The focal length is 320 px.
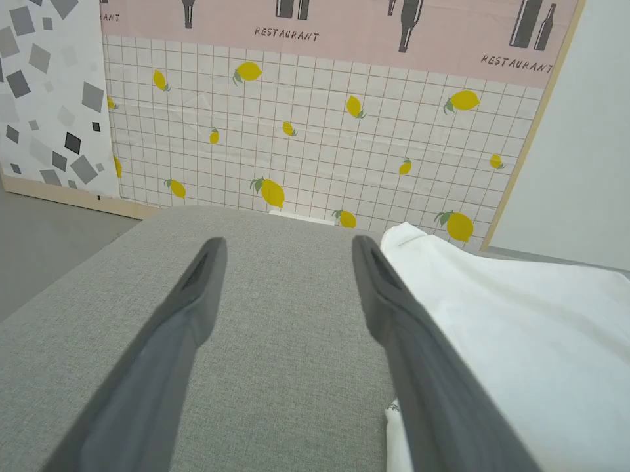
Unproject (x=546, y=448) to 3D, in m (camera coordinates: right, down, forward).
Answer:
(0.168, 0.155, 0.249)

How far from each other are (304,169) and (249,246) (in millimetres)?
626

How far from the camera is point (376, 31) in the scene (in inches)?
32.61

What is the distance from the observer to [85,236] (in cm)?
103.0

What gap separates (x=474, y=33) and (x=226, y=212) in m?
0.77

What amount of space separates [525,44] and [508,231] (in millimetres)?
631

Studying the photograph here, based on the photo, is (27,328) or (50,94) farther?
(50,94)

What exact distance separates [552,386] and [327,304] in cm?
20.6

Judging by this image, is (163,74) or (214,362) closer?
(214,362)

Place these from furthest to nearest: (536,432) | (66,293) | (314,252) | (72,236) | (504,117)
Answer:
(72,236)
(504,117)
(314,252)
(66,293)
(536,432)

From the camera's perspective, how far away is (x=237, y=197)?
3.562ft

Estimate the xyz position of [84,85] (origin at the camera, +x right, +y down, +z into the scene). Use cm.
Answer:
(-74.7, -49.1, 94.1)

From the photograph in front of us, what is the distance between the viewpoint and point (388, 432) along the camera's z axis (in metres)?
0.24

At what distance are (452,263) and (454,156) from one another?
635 millimetres

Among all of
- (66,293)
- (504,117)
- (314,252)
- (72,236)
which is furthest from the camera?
(72,236)

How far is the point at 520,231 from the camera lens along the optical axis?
48.00 inches

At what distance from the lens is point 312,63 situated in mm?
872

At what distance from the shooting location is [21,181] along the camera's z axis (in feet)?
3.77

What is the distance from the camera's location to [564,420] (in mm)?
271

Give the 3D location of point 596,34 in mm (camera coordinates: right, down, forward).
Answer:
(771, -553, 910)

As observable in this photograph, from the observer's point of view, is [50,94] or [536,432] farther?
[50,94]

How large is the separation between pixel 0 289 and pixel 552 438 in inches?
46.15

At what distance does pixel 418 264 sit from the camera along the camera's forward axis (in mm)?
411
